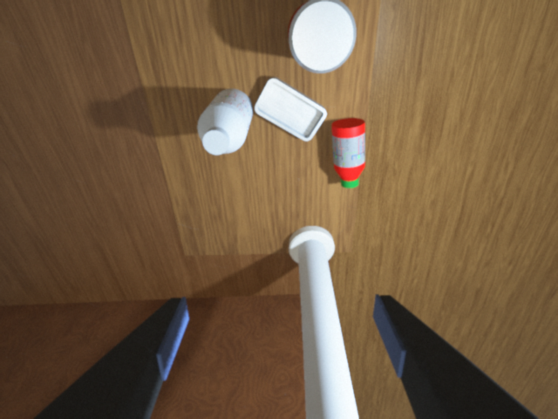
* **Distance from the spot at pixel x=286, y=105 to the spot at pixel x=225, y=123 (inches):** 6
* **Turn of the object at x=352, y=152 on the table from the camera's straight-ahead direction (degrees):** 9
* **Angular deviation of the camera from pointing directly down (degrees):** 32
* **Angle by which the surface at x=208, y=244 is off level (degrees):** 0
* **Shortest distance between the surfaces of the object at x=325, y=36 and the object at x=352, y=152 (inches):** 4
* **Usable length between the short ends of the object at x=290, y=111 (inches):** 4
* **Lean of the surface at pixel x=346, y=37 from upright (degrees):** 90
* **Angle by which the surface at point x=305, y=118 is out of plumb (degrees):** 90
